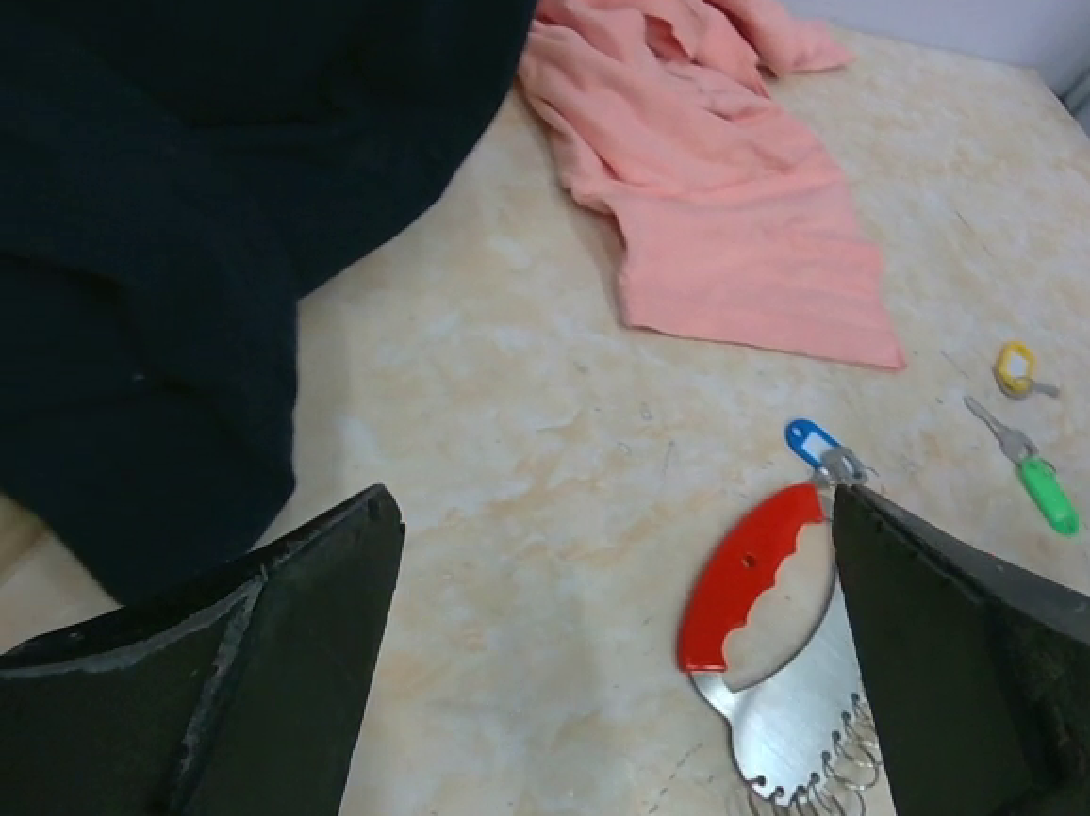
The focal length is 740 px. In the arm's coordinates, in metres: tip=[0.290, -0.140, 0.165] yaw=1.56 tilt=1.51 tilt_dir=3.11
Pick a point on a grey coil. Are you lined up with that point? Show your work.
Grey coil: pixel (819, 813)
Spot straight below the gripper: (482, 697)
Offset right in the image ≈ 0.136 m
Offset up in the image ≈ -0.031 m
Image right, in the arm's axes = (cos(yaw), sin(yaw)) = (cos(1.56), sin(1.56)) = (0.011, 1.000)
Image up, in the arm's axes = (-sin(yaw), cos(yaw)) = (-1.000, 0.011)
Move = offset right * image right + offset up * image up = 0.136 * (0.011, 1.000) + (-0.031) * (-1.000, 0.011) = (0.032, 0.136) m
Target = tip + move = (0.290, -0.140) + (0.032, 0.136) = (0.322, -0.004) m
Distance to move = sqrt(0.032^2 + 0.136^2) = 0.140 m
Lined up (within 0.02 m)? 0.140 >= 0.02, so no
